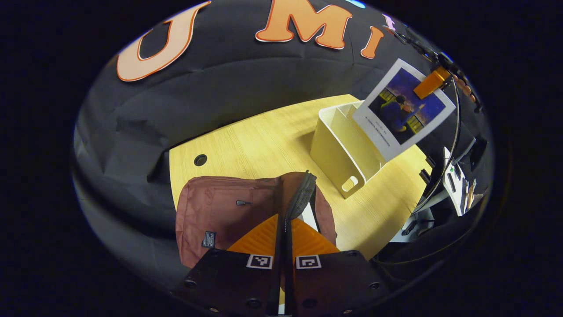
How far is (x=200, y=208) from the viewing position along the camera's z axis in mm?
280

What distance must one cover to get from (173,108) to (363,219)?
74.1cm

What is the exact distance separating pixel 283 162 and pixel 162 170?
49.6 cm

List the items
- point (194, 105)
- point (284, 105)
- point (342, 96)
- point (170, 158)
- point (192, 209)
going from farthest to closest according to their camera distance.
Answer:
point (342, 96) → point (284, 105) → point (170, 158) → point (194, 105) → point (192, 209)

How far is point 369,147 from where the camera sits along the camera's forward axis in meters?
0.34

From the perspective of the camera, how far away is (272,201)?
0.33 m

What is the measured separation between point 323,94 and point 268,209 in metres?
0.72

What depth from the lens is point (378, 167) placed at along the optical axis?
323 millimetres

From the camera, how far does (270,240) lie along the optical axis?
92mm

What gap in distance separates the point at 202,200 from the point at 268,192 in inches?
6.61

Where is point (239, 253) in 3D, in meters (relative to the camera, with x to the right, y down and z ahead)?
(-0.026, 0.066, 0.067)

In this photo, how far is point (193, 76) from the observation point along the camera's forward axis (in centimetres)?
27.3

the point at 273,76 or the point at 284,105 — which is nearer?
the point at 273,76

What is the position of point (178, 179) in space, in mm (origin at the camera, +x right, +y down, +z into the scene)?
(-377, 80, 416)

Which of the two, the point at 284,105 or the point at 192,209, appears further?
the point at 284,105

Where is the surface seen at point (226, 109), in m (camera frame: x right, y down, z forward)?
(-0.208, -0.221, 0.476)

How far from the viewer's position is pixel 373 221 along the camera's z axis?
13.85 inches

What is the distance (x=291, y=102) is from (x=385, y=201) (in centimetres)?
64.9

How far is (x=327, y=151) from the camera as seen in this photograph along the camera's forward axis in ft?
1.27

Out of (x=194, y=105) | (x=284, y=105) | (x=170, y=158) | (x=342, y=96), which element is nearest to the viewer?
(x=194, y=105)

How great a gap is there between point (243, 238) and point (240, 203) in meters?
0.24

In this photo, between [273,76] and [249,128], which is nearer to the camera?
[273,76]

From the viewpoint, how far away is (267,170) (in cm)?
45.9
